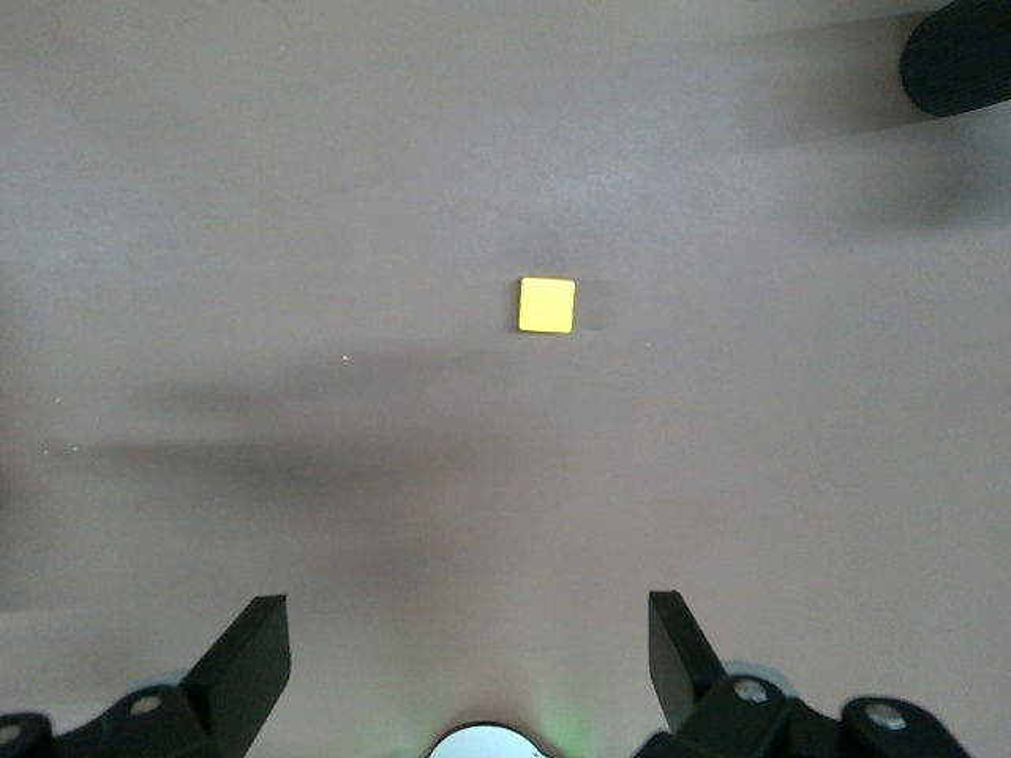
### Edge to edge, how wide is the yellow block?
approximately 1.9 in

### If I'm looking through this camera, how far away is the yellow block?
approximately 22.5 in

